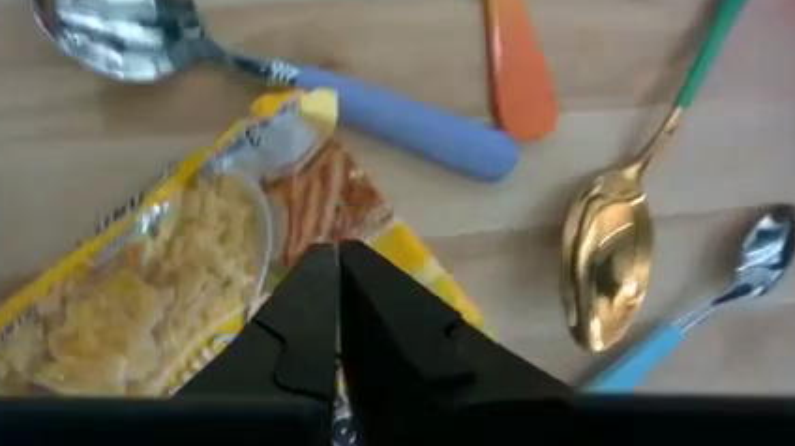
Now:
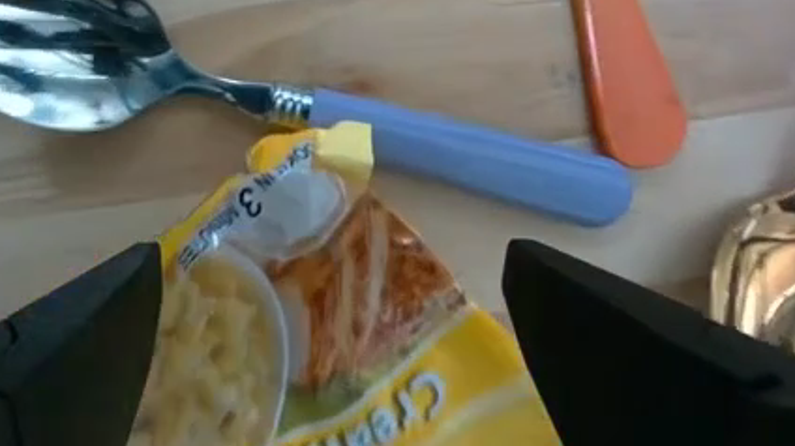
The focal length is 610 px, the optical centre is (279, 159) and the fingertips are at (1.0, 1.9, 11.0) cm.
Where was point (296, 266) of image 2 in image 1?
[280, 181]
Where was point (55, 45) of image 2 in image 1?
[129, 20]
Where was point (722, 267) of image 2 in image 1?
[574, 213]
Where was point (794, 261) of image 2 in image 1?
[623, 212]
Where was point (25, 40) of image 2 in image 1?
[110, 14]
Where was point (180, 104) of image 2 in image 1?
[202, 67]
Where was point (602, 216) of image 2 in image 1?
[496, 174]
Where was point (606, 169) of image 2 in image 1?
[499, 139]
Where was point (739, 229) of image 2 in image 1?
[589, 190]
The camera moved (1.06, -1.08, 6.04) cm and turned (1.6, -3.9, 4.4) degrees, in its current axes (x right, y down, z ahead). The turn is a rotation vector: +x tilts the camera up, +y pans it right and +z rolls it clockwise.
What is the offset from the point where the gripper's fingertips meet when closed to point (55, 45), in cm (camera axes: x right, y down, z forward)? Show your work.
In image 1: (129, 20)
Lens distortion: small
Without the rotation = (129, 20) rotated by (-1.6, 3.9, -4.4) degrees = (164, 50)
Shift in x = 164 − 55 = 109 px
Pixels from centre = 164 − 279 = -115 px
Depth = (focal length × move right − pixels from centre × move ahead) / shift = (610 × 1.06 − (-115) × 6.04) / 109 = (646.6 − (-694.6)) / 109 = 1341.2 / 109 = 12.3 cm
Right of the camera = (x − centre x) × depth / focal length = (55 − 279) × 12.3 / 610 = -4.5 cm
Down from the camera = (y − centre y) × depth / focal length = (45 − 159) × 12.3 / 610 = -2.3 cm
From the fingertips = (right, down, depth) − fingertips = (-4.5, -2.3, 12.3) − (1.0, 1.9, 11.0) = (-5.5, -4.2, 1.3) cm
Between the fingers? no
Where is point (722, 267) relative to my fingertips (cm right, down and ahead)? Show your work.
In image 1: (574, 213)
Lens distortion: small
Without the rotation = (574, 213) rotated by (-1.6, 3.9, -4.4) degrees = (632, 207)
Shift in x = 632 − 722 = -90 px
Pixels from centre = 632 − 279 = 353 px
Depth = (focal length × move right − pixels from centre × move ahead) / shift = (610 × 1.06 − 353 × 6.04) / (-90) = (646.6 − 2132.12) / (-90) = -1485.52 / (-90) = 16.5 cm
Right of the camera ≈ 12.2 cm
Down from the camera ≈ 2.9 cm
From the fingertips = (right, down, depth) − fingertips = (12.2, 2.9, 16.5) − (1.0, 1.9, 11.0) = (11.2, 1.0, 5.5) cm
Between the fingers? no
